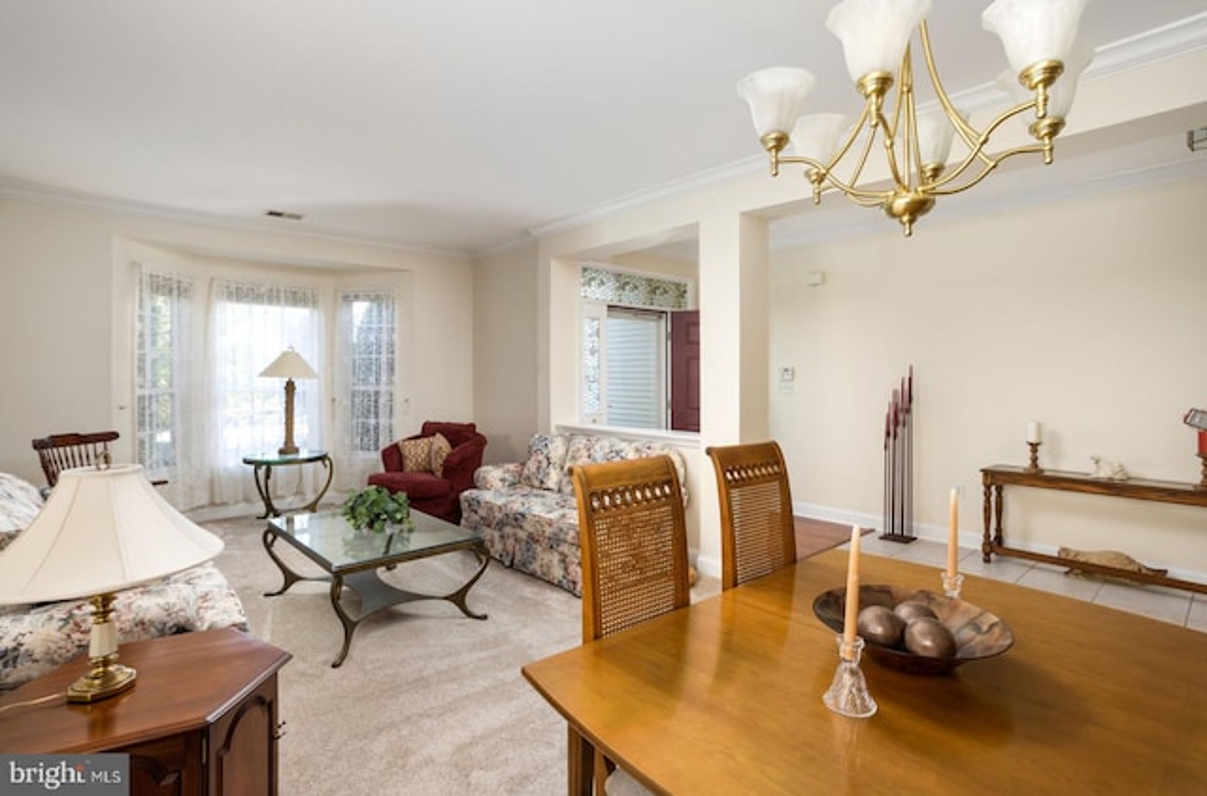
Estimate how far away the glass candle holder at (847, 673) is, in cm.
103.2
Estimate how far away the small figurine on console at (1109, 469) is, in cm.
376.4
